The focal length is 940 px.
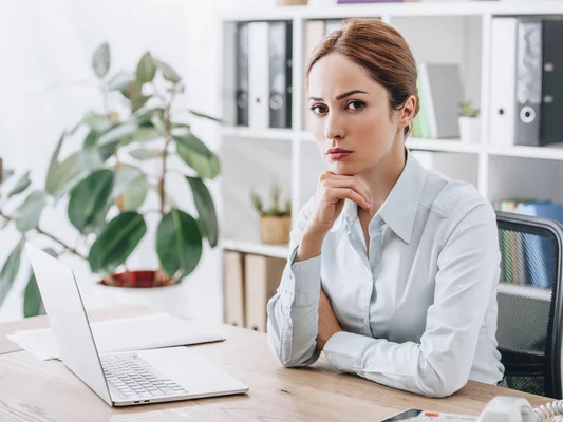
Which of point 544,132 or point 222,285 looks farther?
point 222,285

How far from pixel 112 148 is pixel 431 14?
1127mm

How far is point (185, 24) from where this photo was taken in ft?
12.9

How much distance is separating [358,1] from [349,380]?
6.09 ft

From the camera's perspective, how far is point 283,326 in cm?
171

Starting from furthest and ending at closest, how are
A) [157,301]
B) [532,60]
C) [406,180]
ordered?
1. [157,301]
2. [532,60]
3. [406,180]

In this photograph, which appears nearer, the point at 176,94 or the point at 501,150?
the point at 501,150

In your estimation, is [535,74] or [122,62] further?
[122,62]

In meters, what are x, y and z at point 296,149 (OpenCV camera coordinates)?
(0.05, -0.22, 3.33)

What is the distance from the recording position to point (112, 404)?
1.47 m

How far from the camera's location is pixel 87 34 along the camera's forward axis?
140 inches

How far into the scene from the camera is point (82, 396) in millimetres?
1525

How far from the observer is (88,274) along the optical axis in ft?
11.9

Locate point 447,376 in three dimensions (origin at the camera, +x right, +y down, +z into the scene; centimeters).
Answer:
(27, 27, 153)

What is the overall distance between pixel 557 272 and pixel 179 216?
165 centimetres

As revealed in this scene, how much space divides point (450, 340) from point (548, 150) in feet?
4.31

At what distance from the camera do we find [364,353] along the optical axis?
5.32ft

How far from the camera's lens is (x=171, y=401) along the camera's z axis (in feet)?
4.90

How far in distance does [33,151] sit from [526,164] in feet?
5.74

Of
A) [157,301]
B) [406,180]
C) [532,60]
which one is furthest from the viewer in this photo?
[157,301]

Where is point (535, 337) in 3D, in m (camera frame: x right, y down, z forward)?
(0.51, 0.25, 1.89)

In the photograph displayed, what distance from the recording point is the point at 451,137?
3083mm

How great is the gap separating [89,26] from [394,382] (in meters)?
2.40
